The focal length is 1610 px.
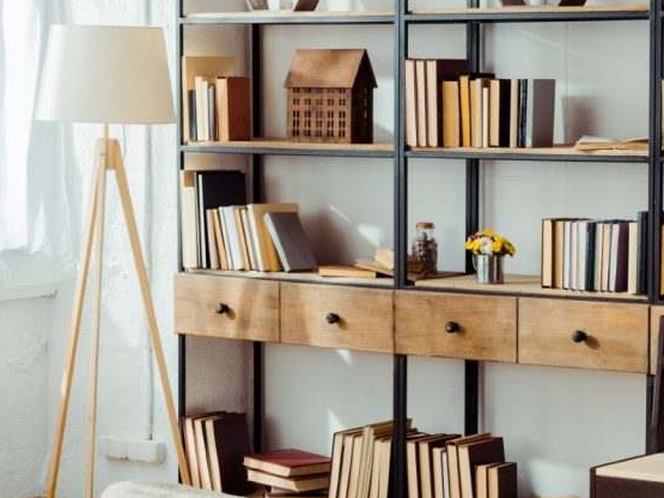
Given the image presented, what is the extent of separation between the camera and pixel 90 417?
527 cm

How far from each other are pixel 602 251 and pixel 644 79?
2.01 feet

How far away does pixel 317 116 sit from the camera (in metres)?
5.42

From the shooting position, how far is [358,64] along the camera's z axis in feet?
17.6

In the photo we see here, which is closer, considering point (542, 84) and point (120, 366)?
point (542, 84)

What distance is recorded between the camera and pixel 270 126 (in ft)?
19.2

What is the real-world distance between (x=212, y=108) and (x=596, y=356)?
5.27 feet

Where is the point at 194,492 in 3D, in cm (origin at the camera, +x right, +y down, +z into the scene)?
(-44, 78, 517)

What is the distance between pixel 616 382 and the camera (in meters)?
5.22

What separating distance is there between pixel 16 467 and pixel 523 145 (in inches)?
93.6

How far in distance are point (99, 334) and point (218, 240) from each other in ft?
1.86

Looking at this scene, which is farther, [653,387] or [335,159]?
[335,159]

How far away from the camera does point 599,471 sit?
14.0 feet

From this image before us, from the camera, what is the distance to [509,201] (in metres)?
5.39

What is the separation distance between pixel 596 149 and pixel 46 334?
238 centimetres

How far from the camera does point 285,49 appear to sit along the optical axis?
5.81 metres

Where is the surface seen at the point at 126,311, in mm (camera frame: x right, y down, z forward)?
(-764, 233, 5961)

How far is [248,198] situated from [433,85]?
1.06 meters

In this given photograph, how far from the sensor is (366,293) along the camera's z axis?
5.25 meters

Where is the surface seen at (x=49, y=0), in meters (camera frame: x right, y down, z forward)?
(-1.04, -0.92, 5.95)
